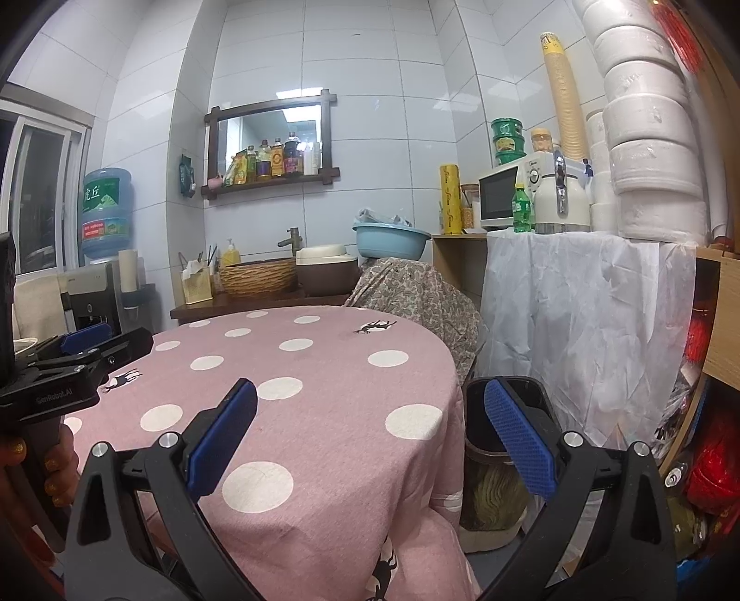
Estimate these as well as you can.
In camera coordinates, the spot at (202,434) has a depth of 72 millimeters.
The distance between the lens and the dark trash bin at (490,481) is 435 millimeters.
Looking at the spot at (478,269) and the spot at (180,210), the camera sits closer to the spot at (180,210).
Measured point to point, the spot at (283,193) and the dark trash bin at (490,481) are 1516 millimeters apart.
